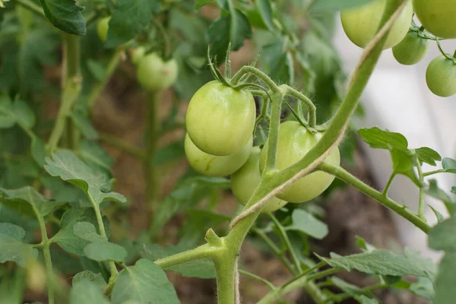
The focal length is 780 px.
1. would the green tomato at (293, 153) be more than 0.039 meters across
a: No
b: Yes
b
2. Quick question, how long is the tomato cluster at (236, 150)?
a: 0.496 meters
b: 0.049 meters
c: 0.106 meters
d: 0.230 meters
c
3. Depth to the tomato cluster at (236, 150), please.
a: 0.789 meters
b: 0.546 meters
b
4. Compute the depth of the green tomato at (293, 153) in camera coordinates.
a: 0.330 meters
b: 0.527 meters
c: 0.206 meters
b
